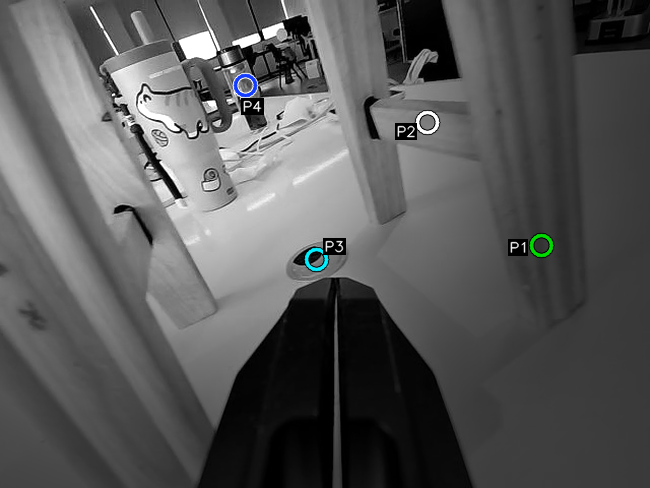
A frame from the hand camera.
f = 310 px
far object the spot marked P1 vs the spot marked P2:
the spot marked P2
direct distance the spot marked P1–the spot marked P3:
18.0 cm
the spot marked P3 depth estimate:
28.7 cm
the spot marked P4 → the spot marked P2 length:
74.7 cm
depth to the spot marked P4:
76.8 cm
